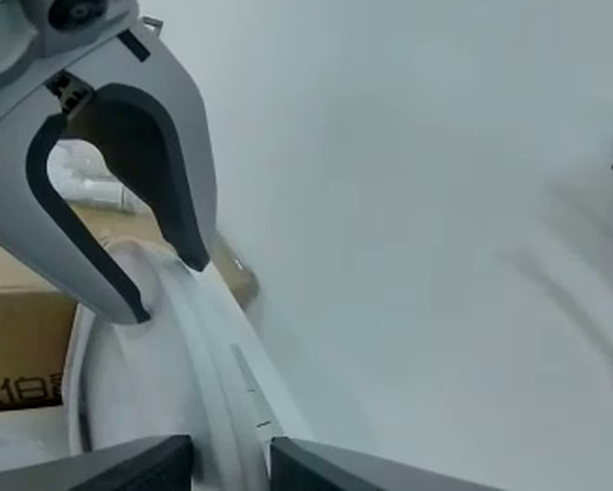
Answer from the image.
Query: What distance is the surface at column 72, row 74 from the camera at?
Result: About 7.3 cm from the camera.
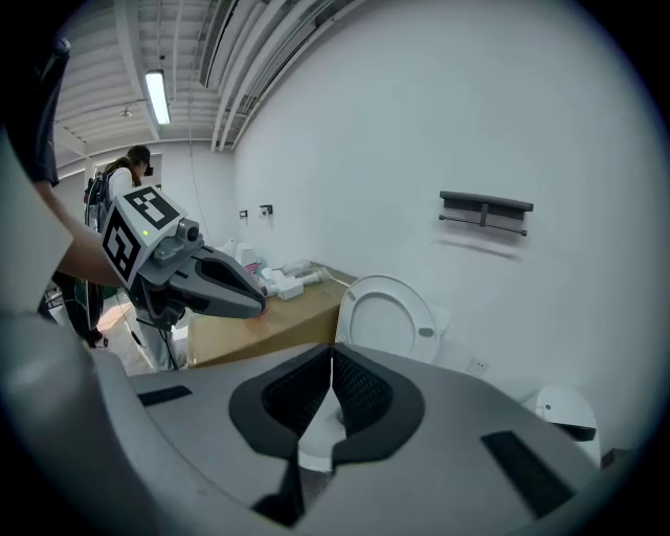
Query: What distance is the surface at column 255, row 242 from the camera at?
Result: About 227.7 cm from the camera.
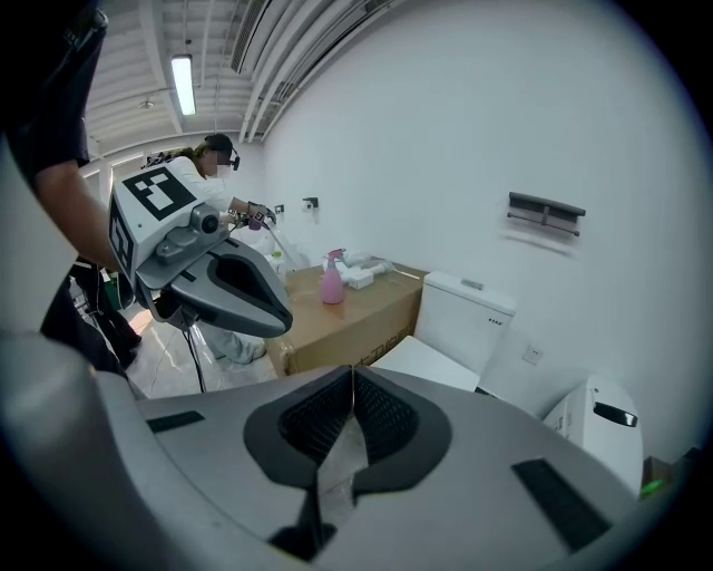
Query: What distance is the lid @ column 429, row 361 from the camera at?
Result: About 62.1 cm from the camera.
